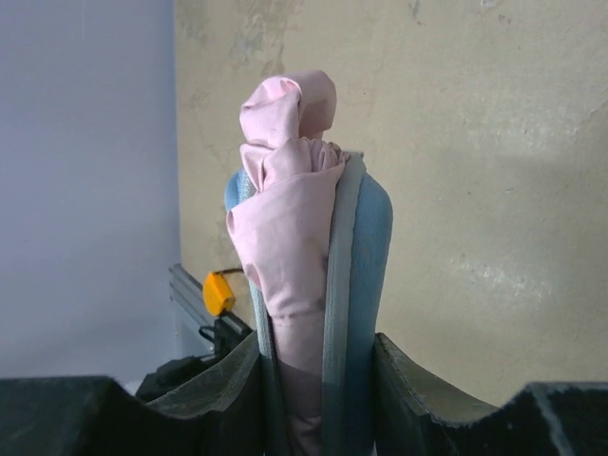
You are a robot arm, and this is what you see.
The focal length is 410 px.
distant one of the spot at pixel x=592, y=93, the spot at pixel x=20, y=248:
the spot at pixel x=20, y=248
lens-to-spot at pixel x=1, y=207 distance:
598 mm
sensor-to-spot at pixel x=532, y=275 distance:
248 mm
